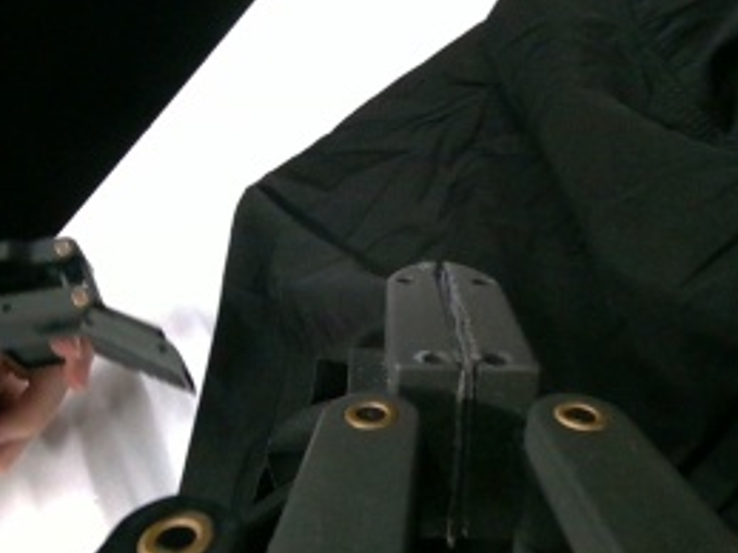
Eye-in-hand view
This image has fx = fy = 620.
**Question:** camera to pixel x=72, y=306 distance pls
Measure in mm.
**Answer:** 208

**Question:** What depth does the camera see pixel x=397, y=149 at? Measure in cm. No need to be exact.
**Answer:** 25

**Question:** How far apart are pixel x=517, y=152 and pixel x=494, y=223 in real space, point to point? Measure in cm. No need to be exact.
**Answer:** 3

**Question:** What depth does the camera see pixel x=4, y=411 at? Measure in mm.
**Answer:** 254

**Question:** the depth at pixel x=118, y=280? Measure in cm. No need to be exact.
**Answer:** 35

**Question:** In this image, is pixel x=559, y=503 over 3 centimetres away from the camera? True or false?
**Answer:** true

